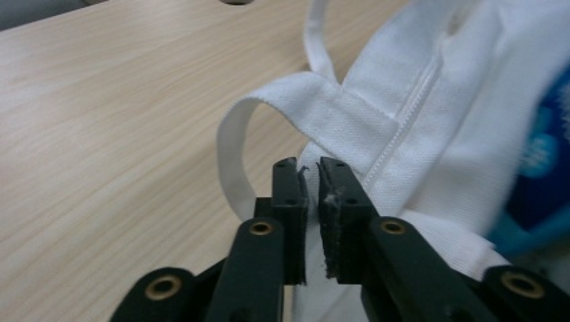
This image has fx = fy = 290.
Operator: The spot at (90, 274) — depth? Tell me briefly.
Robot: 15.6 centimeters from the camera.
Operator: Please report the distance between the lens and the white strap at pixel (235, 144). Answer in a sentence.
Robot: It's 16.2 centimeters away.
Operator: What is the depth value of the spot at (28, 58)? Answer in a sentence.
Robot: The camera is 25.9 centimeters from the spot at (28, 58).
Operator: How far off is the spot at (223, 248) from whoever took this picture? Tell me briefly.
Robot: Maybe 17.3 centimeters.
